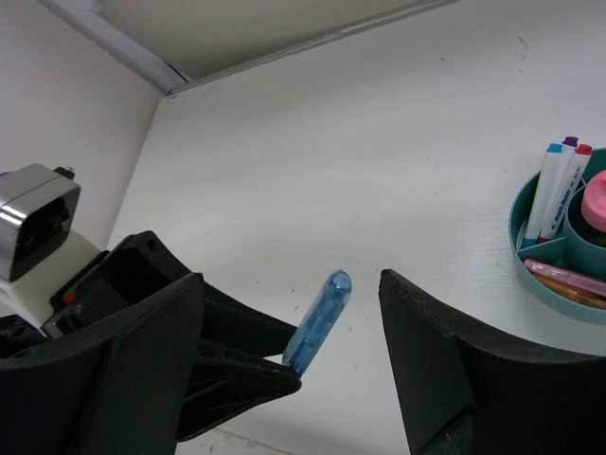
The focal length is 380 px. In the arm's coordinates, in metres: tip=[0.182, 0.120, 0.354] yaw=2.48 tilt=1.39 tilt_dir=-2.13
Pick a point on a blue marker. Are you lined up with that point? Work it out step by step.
Blue marker: at (323, 315)
Going straight down, the gripper lands at: (328, 299)
Offset right in the image ≈ -0.008 m
Offset up in the image ≈ -0.005 m
Image right, in the arm's axes = (cos(yaw), sin(yaw)) = (cos(2.48), sin(2.48)) = (-0.789, 0.614)
Image up, in the arm's axes = (-sin(yaw), cos(yaw)) = (-0.614, -0.789)
Move = offset right × image right + offset up × image up = -0.008 × (-0.789, 0.614) + (-0.005) × (-0.614, -0.789) = (0.009, -0.001) m
Target = tip + move = (0.182, 0.120) + (0.009, -0.001) = (0.191, 0.119) m
Length of the move = √(0.009² + (-0.001)²) = 0.009 m
Lined up (within 0.02 m)? 0.009 < 0.02, so yes
